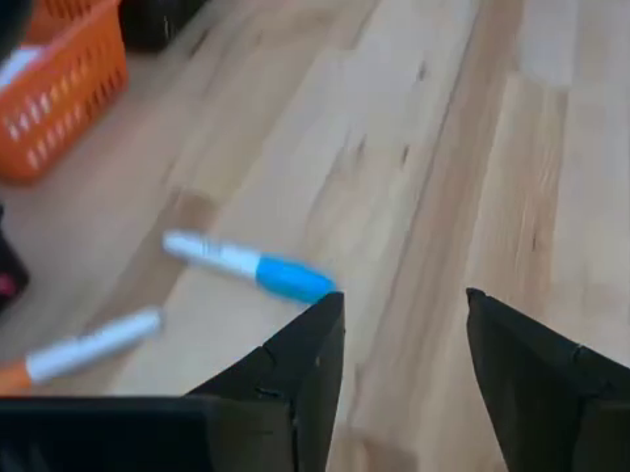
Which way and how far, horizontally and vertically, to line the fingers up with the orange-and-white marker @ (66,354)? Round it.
Shift 14 centimeters to the left and 5 centimeters down.
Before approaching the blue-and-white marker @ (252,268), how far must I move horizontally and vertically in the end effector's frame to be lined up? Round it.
To center the blue-and-white marker @ (252,268) on the tool axis, the gripper moves 7 centimeters to the left and 3 centimeters down.
